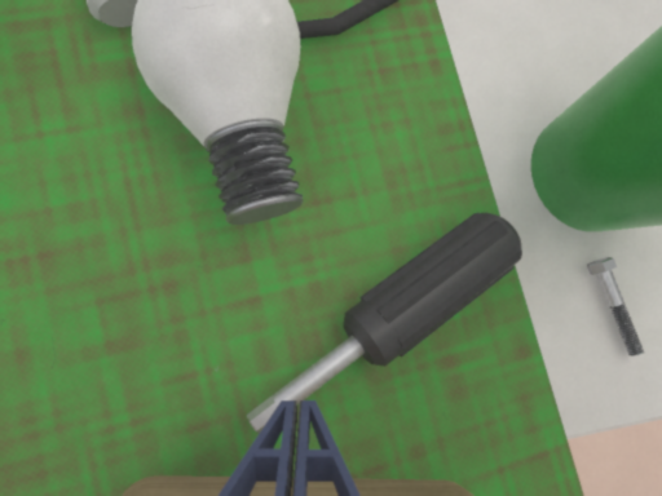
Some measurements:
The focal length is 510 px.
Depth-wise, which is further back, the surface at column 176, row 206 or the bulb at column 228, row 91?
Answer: the surface at column 176, row 206
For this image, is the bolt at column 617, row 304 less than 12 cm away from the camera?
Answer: no
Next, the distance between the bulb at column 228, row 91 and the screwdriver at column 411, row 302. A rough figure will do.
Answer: around 9 cm
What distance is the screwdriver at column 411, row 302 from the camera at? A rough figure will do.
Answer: around 17 cm
